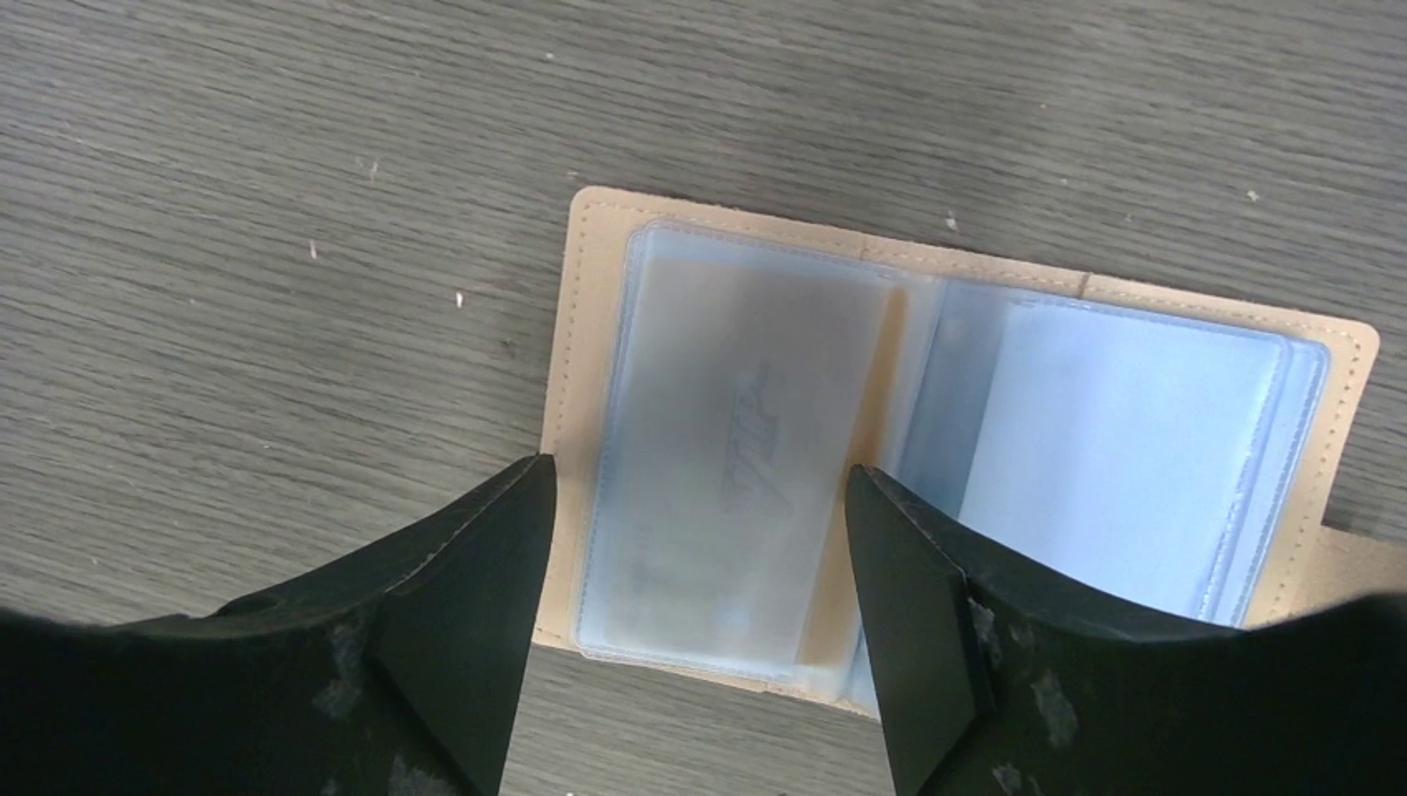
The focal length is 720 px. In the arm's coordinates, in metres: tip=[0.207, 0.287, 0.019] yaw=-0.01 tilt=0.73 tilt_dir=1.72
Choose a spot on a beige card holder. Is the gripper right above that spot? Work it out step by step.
Beige card holder: pixel (1326, 564)
Going straight down, the gripper lands at: (696, 474)
Error right in the picture ≈ 0.131 m
Error up in the picture ≈ -0.016 m
Picture right, in the arm's axes = (cos(yaw), sin(yaw)) = (cos(-0.01), sin(-0.01)) = (1.000, -0.010)
Picture up, in the arm's axes = (-sin(yaw), cos(yaw)) = (0.010, 1.000)
Move = error right × picture right + error up × picture up = 0.131 × (1.000, -0.010) + (-0.016) × (0.010, 1.000) = (0.131, -0.017) m
Goal = tip + move = (0.207, 0.287) + (0.131, -0.017) = (0.338, 0.270) m
Distance to move = √(0.131² + (-0.017)²) = 0.132 m
Lined up (within 0.02 m)? 0.132 ≥ 0.02, so no
